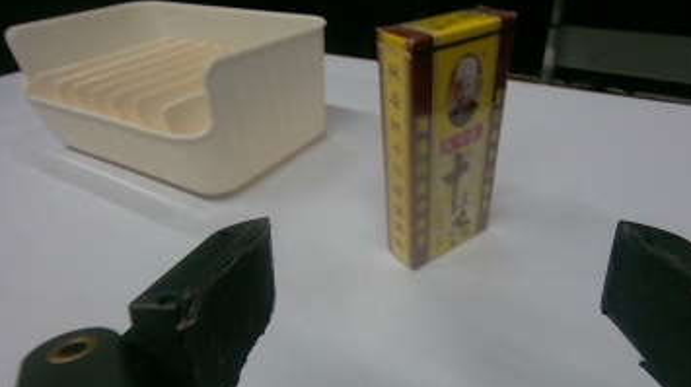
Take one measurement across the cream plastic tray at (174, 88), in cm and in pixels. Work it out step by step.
Physical size: about 22.4 cm
Opposite edges: (30, 99), (324, 99)
Size in the image = 324 - 30 = 294 px
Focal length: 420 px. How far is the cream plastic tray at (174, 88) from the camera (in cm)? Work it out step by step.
Depth = focal length * physical size / size in the image = 420 * 22.4 / 294 = 32.0 cm
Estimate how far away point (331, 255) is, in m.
0.244
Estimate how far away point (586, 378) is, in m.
0.177
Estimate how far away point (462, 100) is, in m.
0.186
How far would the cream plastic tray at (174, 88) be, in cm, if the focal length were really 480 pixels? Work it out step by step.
Depth = focal length * physical size / size in the image = 480 * 22.4 / 294 = 36.6 cm
